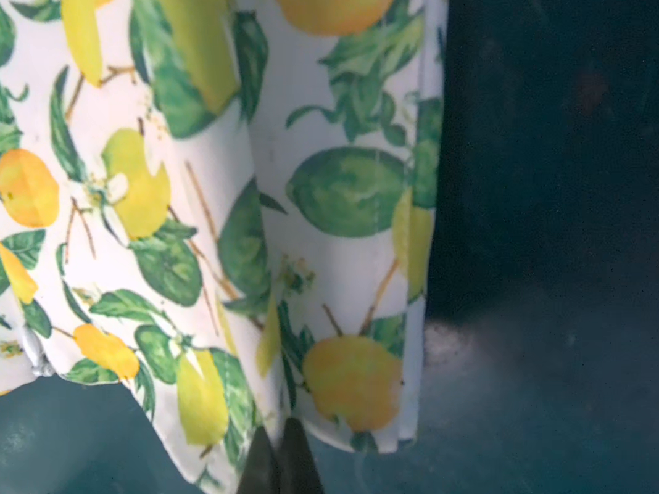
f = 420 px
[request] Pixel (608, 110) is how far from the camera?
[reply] Pixel (608, 110) sits about 85 mm away.
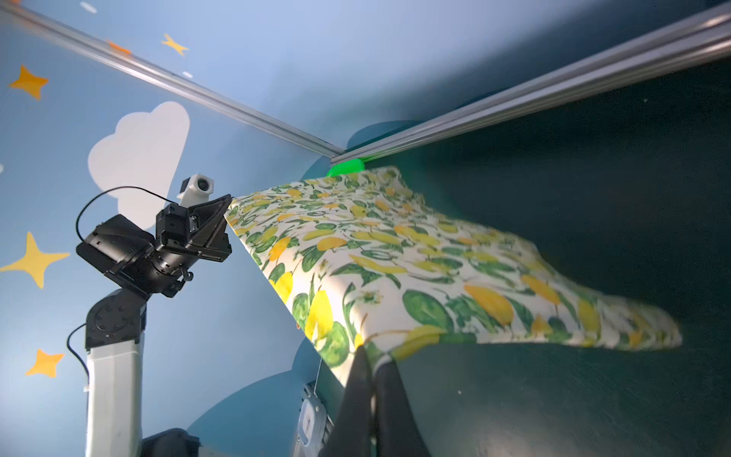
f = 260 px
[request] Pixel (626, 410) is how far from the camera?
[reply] Pixel (626, 410) sits about 261 mm away.
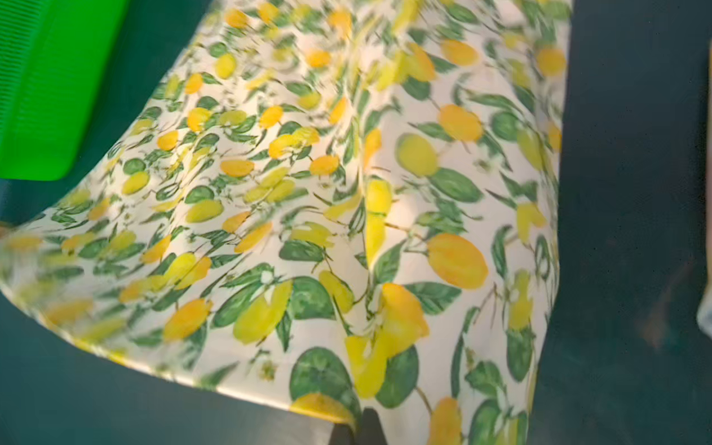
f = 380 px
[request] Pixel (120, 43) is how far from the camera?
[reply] Pixel (120, 43) sits about 523 mm away.
